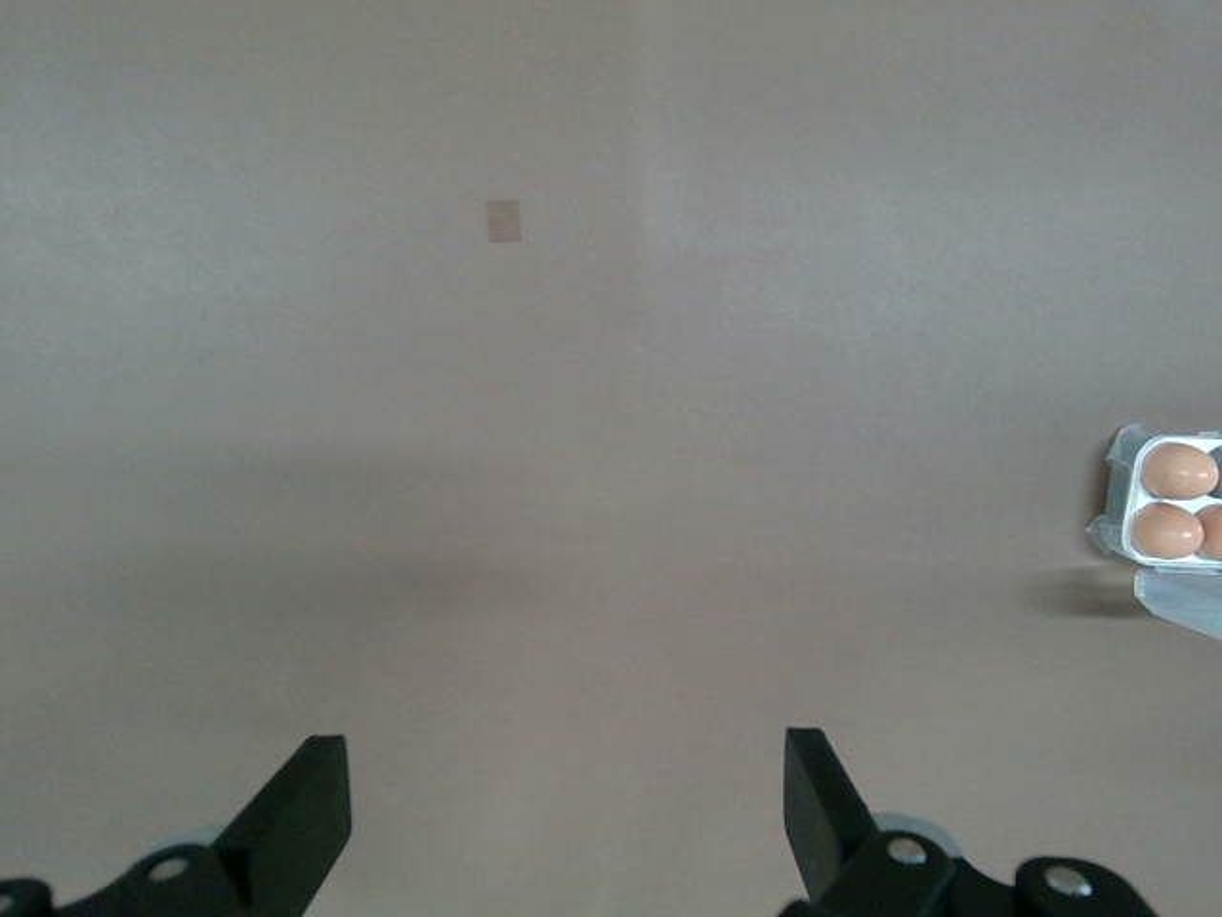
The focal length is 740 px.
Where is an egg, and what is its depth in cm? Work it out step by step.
Position in the image: (1177, 472)
Endpoints: (1180, 444), (1180, 499)
Size in the image = 499 − 444 = 55 px
Physical size ≈ 4.1 cm
Distance = focal length × physical size ÷ size in the image = 740 × 4.1 ÷ 55 = 55.2 cm
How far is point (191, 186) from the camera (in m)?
0.536
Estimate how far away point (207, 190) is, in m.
0.536
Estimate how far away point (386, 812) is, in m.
0.617
